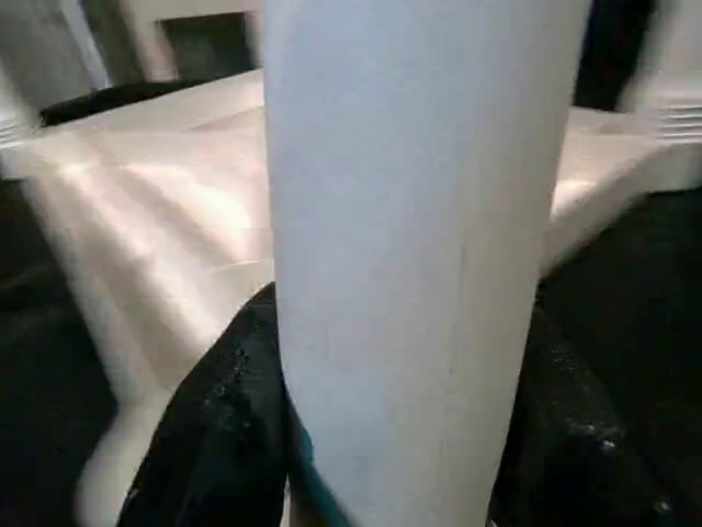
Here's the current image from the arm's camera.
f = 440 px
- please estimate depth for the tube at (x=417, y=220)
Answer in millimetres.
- Estimated at 58 mm.
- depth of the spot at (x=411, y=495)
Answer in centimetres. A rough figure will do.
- About 8 cm from the camera.
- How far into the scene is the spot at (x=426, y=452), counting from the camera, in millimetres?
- Depth: 73 mm.
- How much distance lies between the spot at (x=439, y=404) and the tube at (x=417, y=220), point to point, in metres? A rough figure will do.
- About 0.03 m.
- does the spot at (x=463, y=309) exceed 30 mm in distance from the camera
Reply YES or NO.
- YES.
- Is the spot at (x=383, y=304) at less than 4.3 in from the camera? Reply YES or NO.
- YES.
